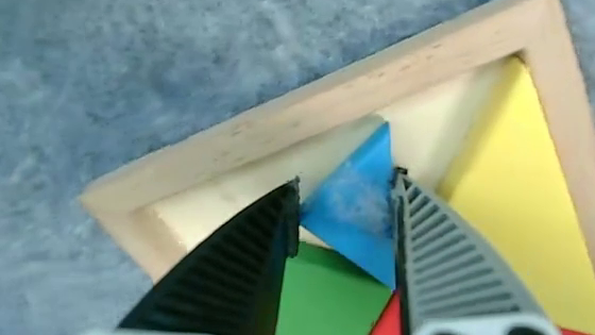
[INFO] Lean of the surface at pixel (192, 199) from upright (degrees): 88°
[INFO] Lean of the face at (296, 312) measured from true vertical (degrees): 89°
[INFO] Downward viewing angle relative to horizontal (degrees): 56°
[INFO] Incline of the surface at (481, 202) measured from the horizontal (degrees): 1°
